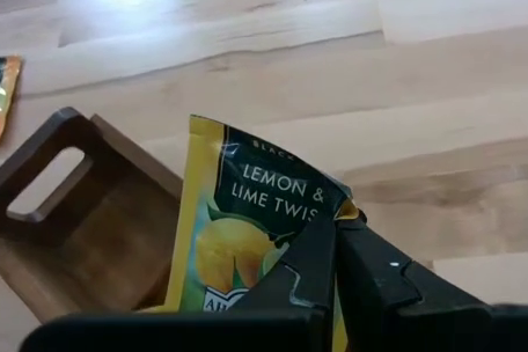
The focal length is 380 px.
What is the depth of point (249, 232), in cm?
11.2
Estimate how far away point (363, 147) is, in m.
0.212
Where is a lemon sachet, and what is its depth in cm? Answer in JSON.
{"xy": [237, 235], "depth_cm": 11.3}
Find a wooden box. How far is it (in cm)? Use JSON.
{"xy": [75, 212], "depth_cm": 20.2}
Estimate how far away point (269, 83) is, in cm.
23.7
